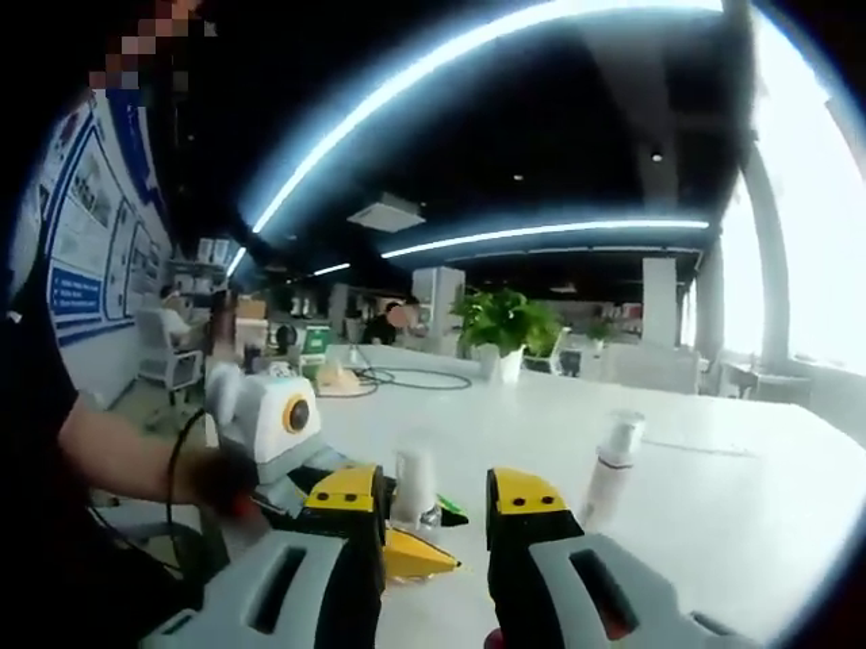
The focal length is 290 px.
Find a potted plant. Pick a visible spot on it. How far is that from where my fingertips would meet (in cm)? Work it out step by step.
Where the fingertips would meet: at (468, 450), depth ≈ 12.8 cm
Potted plant: at (504, 323), depth ≈ 87.4 cm
Ahead = object depth − fingertip depth = 87.4 − 12.8 = 74.6 cm
Right of the fingertips ≈ 17.2 cm
Down from the fingertips ≈ -8.6 cm
Straight-line distance = √(ahead² + right² + down²) = √(74.6² + 17.2² + (-8.6)²) = 77.0 cm
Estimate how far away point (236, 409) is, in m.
0.15
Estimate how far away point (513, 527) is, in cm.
6.4
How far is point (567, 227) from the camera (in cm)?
364.9
